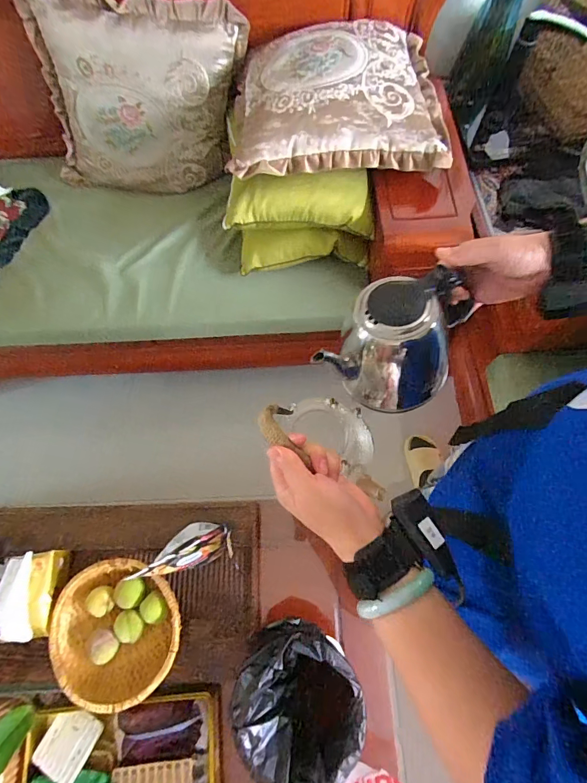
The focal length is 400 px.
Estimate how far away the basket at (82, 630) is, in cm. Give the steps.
Endpoints: (115, 557), (114, 714)
Physical size ≈ 26.7 cm
Apparent size = √((115 - 114)² + (714 - 557)²) = 157 px
Distance from the camera = focal length × physical size / apparent size = 400 × 26.7 / 157 = 68.0 cm
